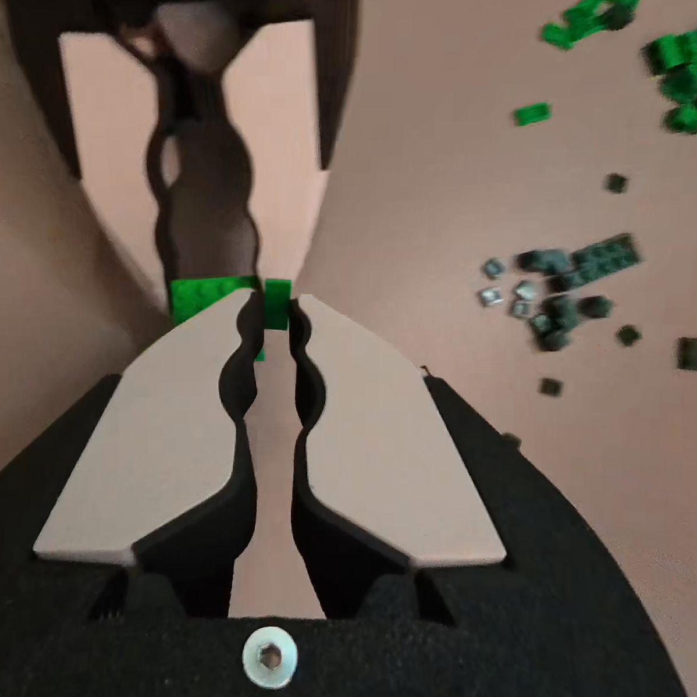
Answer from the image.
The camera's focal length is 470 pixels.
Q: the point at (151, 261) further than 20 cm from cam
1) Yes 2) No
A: 2
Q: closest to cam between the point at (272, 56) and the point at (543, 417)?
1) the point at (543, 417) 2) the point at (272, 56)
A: 2
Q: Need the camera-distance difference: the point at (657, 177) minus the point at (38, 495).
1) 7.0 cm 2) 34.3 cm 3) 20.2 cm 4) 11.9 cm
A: 3
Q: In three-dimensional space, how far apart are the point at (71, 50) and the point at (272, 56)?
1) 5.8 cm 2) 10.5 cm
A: 1
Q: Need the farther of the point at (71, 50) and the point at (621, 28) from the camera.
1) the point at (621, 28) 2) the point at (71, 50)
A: 1
